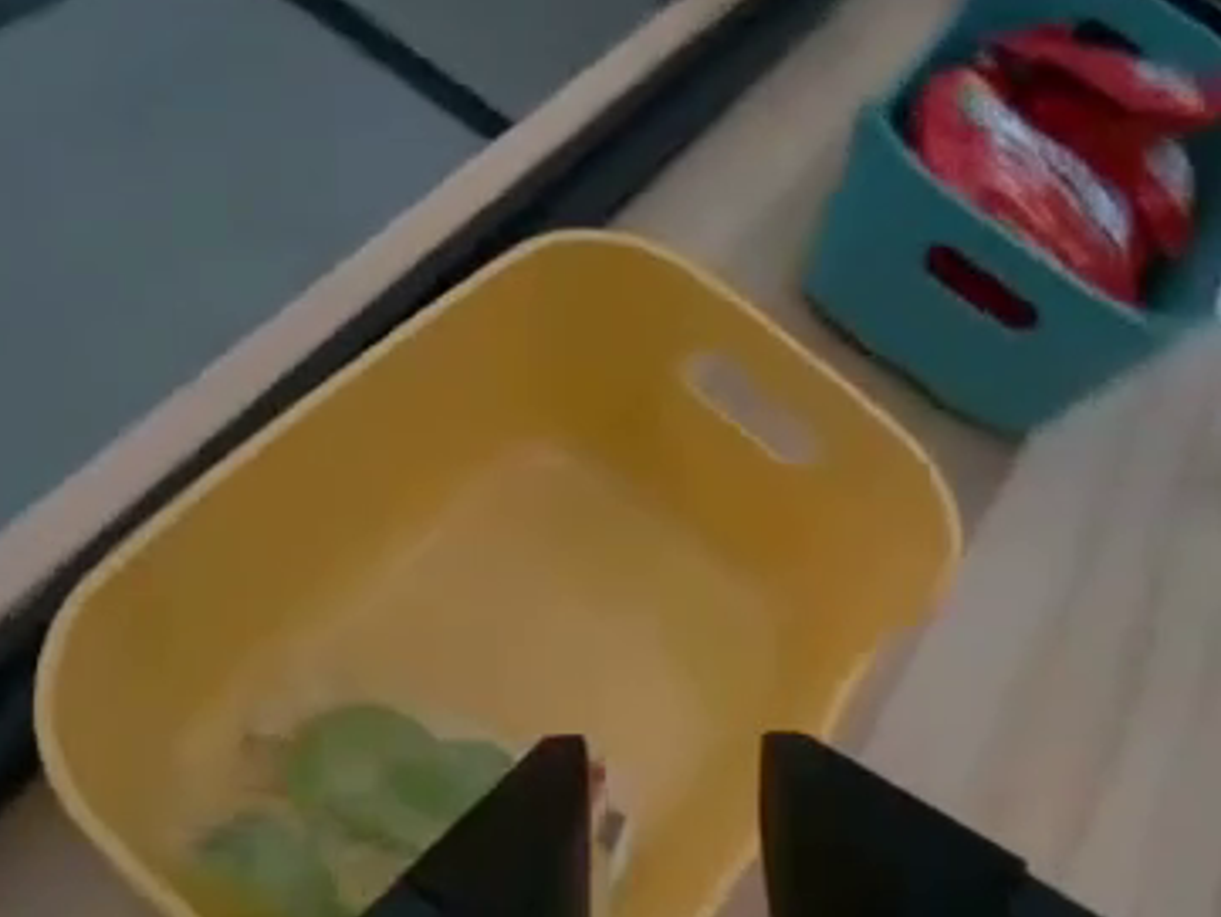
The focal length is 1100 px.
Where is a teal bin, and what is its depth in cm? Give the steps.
Pixel: (1006, 370)
Opposite edges: (895, 88), (1211, 314)
Size in pixels = √((1211 - 895)² + (314 - 88)²) = 388 px
Actual size ≈ 10.4 cm
Depth = focal length × actual size / size in pixels = 1100 × 10.4 / 388 = 29.5 cm
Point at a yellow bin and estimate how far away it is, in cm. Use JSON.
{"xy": [586, 529], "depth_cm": 25.3}
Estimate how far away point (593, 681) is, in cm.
23.9
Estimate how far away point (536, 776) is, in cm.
9.3
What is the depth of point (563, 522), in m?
0.25
